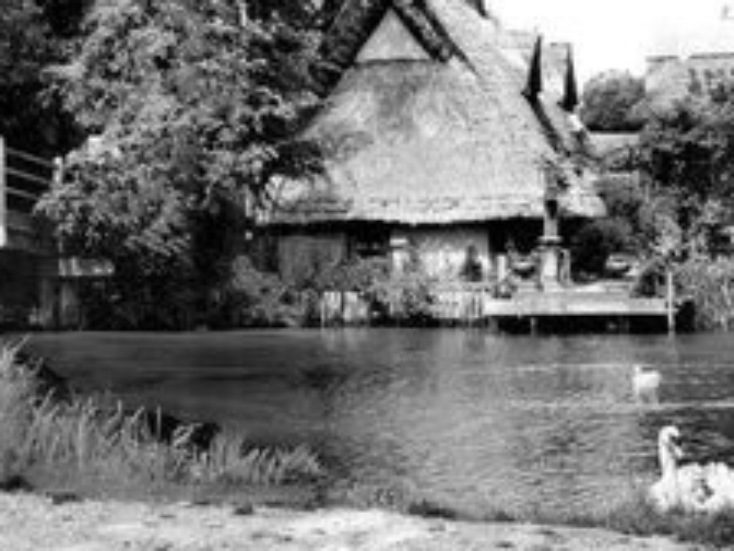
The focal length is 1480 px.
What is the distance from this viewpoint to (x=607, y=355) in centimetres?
2517

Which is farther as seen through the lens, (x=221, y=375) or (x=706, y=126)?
(x=706, y=126)

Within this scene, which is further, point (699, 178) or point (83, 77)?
point (699, 178)

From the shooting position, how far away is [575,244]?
36513mm

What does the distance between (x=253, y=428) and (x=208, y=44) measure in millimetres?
15708

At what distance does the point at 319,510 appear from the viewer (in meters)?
7.10

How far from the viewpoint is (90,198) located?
2905 centimetres

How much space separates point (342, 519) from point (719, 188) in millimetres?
30631

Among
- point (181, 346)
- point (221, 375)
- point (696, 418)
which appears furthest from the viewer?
point (181, 346)

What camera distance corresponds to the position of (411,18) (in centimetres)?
3722

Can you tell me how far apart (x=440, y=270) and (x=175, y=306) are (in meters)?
6.38

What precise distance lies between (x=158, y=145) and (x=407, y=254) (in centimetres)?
748

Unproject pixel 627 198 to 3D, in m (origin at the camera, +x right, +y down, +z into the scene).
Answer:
(6.40, -1.91, 36.65)

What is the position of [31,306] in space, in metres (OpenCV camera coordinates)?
(-7.29, 0.67, 31.98)

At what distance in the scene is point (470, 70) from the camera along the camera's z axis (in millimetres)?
36185

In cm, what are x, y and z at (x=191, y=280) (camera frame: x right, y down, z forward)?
(-380, 10, 3202)

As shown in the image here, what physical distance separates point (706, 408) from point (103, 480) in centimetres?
1106

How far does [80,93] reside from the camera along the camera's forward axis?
29363 millimetres

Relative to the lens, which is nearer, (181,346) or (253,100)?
(181,346)

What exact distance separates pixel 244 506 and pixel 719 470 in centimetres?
265

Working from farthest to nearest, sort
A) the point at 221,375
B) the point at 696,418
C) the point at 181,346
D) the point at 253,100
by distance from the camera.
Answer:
the point at 253,100 → the point at 181,346 → the point at 221,375 → the point at 696,418

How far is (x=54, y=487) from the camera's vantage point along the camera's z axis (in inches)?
306

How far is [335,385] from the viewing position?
67.3 feet
